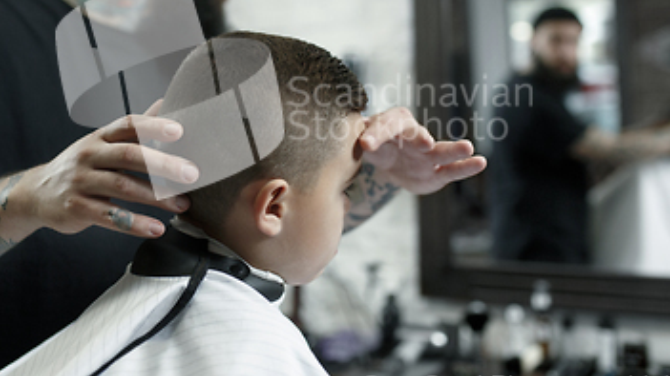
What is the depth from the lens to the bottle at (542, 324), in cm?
184.1
